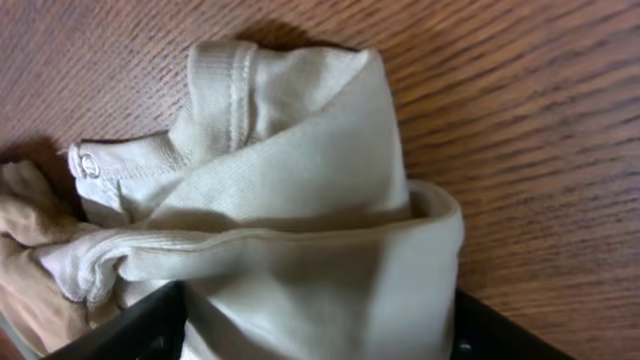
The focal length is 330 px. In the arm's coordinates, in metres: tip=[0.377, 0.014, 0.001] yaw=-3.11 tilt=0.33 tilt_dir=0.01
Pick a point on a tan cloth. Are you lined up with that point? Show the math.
Tan cloth: at (25, 209)
Where the gripper would land: (316, 298)
Offset right in the picture ≈ -0.124 m
Offset up in the picture ≈ 0.006 m
Picture right, in the arm's axes = (cos(yaw), sin(yaw)) = (cos(-3.11), sin(-3.11)) = (-1.000, -0.032)
Picture up, in the arm's axes = (-sin(yaw), cos(yaw)) = (0.032, -1.000)
Move = offset right × picture right + offset up × picture up = -0.124 × (-1.000, -0.032) + 0.006 × (0.032, -1.000) = (0.124, -0.002) m
Target = tip + move = (0.377, 0.014) + (0.124, -0.002) = (0.501, 0.012) m
Distance to move = √(0.124² + (-0.002)²) = 0.124 m
Lined up (within 0.02 m)? 0.124 ≥ 0.02, so no
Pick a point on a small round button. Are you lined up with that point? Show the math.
Small round button: at (87, 161)
Where the gripper would land: (316, 298)
Offset right in the picture ≈ -0.097 m
Offset up in the picture ≈ 0.026 m
Picture right, in the arm's axes = (cos(yaw), sin(yaw)) = (cos(-3.11), sin(-3.11)) = (-1.000, -0.032)
Picture up, in the arm's axes = (-sin(yaw), cos(yaw)) = (0.032, -1.000)
Move = offset right × picture right + offset up × picture up = -0.097 × (-1.000, -0.032) + 0.026 × (0.032, -1.000) = (0.098, -0.023) m
Target = tip + move = (0.377, 0.014) + (0.098, -0.023) = (0.475, -0.009) m
Distance to move = √(0.098² + (-0.023)²) = 0.101 m
Lined up (within 0.02 m)? 0.101 ≥ 0.02, so no
